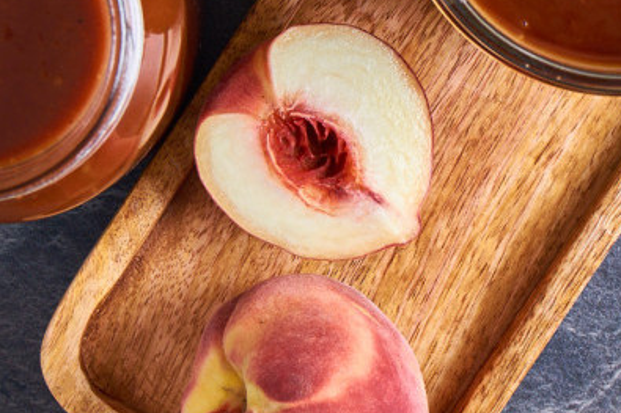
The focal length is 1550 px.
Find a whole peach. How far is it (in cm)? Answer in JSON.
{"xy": [304, 391], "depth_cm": 37.7}
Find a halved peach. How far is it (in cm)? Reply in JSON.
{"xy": [319, 143], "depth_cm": 40.4}
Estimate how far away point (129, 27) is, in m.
0.36
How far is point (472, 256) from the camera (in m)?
0.42
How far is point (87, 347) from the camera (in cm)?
42.1
